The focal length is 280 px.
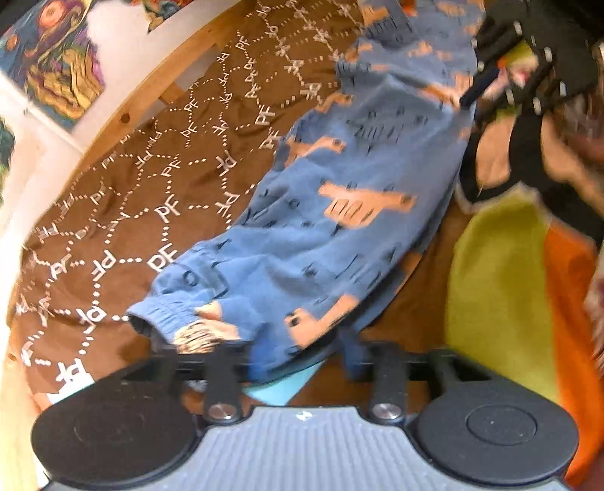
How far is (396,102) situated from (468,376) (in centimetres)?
27.5

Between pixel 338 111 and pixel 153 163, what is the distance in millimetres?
281

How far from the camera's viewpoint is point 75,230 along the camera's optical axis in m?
0.282

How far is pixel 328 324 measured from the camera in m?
0.162

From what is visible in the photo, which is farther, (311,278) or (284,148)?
(284,148)

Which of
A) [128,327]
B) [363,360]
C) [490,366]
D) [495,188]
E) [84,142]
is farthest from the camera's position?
[84,142]

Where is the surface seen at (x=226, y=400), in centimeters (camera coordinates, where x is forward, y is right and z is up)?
(6.2, -2.0, -3.5)

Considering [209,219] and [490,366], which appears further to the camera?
[209,219]

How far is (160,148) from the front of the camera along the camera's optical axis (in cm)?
38.5

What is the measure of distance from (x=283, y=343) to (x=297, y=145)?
0.215 m

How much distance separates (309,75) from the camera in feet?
1.139

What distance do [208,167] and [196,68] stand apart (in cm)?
36.5

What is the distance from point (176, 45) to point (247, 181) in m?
0.508

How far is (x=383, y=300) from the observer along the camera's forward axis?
7.41 inches

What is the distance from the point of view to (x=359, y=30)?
358mm

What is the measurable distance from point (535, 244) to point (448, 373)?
13.9cm

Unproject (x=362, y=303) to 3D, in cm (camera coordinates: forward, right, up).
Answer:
(18.4, 3.9, -2.9)

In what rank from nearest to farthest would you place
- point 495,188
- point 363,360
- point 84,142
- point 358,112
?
point 363,360, point 495,188, point 358,112, point 84,142

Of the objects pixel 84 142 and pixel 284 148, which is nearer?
pixel 284 148

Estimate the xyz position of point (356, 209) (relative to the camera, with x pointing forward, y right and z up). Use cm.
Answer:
(22.4, 4.2, 4.2)

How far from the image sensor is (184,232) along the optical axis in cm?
28.3

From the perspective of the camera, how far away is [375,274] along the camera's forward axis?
0.595 feet

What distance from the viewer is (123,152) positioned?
0.368 metres
